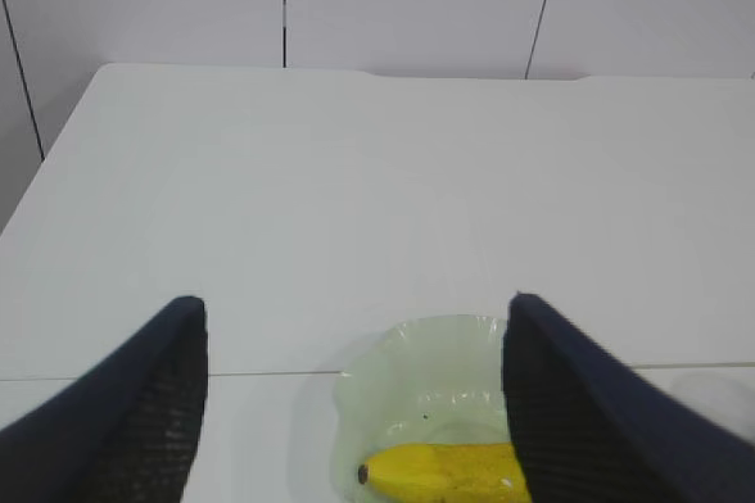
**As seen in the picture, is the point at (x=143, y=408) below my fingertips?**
Yes.

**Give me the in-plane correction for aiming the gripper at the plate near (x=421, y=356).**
Right: 55 millimeters, down: 235 millimeters.

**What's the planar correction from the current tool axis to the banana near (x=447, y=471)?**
Right: 63 millimeters, down: 256 millimeters.

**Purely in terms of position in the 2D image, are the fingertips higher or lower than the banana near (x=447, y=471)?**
Higher.

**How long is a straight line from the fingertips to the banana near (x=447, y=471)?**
340 millimeters.

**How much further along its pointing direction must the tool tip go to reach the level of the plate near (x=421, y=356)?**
306 millimeters.

